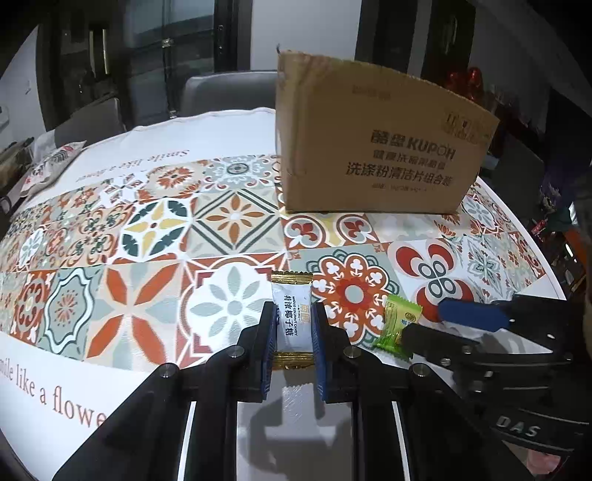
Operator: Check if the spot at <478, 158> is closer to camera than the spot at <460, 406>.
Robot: no
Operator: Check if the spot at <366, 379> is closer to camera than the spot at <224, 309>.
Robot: yes
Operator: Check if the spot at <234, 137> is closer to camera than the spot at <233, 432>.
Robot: no
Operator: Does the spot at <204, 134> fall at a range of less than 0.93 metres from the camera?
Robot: yes
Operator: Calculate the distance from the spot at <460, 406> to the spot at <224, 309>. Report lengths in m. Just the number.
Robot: 0.150
